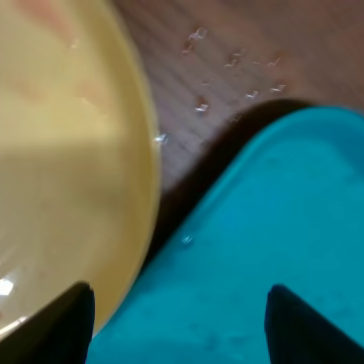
(1) Work out how far the tray at (330, 233) is from the camera's viewpoint. Answer in metres.
Solution: ~0.174 metres.
(2) Estimate the camera's range to the spot at pixel (22, 267). Answer in metres.
Solution: ~0.133 metres.
(3) how far away is the spot at pixel (176, 137) from the camera in this shot
Answer in metres.
Solution: ~0.142 metres.
